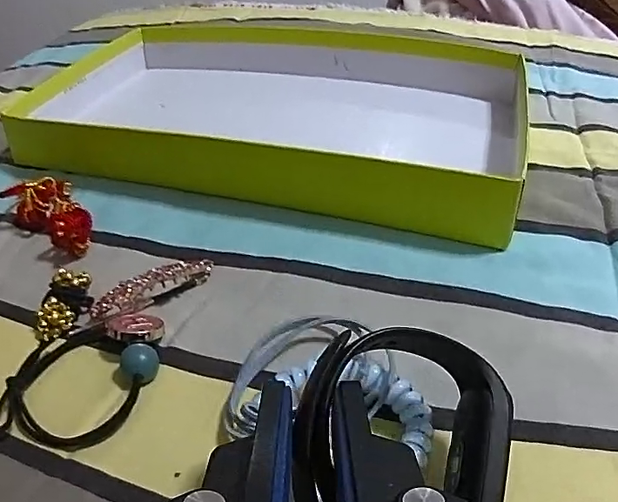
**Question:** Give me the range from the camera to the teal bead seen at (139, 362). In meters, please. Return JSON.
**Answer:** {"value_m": 0.164}

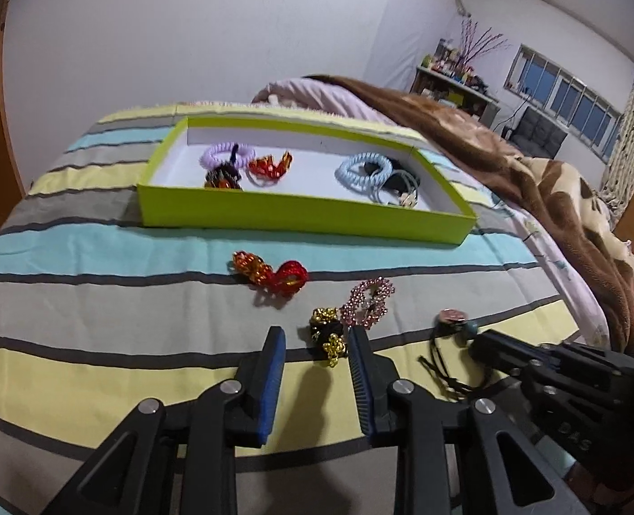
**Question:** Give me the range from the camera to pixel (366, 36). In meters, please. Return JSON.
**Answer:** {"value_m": 1.366}

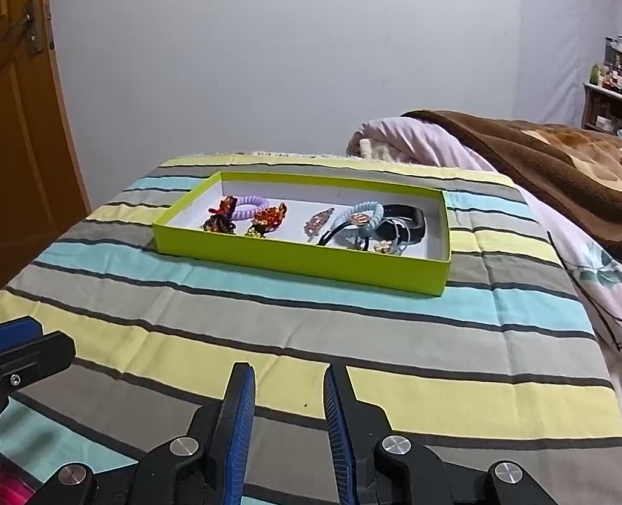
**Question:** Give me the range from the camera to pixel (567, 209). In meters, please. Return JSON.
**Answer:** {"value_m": 0.560}

